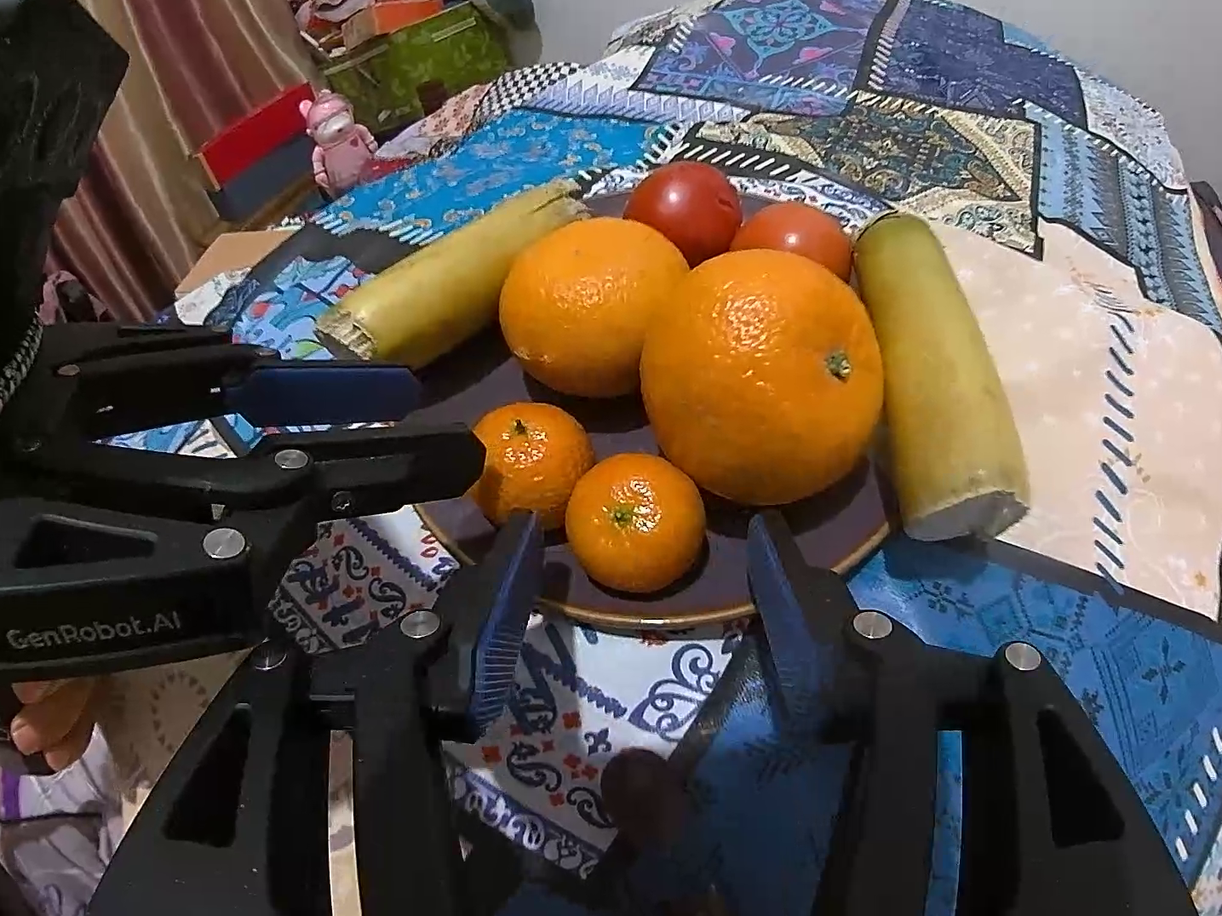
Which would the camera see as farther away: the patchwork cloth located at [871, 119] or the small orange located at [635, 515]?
the patchwork cloth
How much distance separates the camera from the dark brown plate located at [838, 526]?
about 0.135 meters
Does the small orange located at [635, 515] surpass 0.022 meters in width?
yes
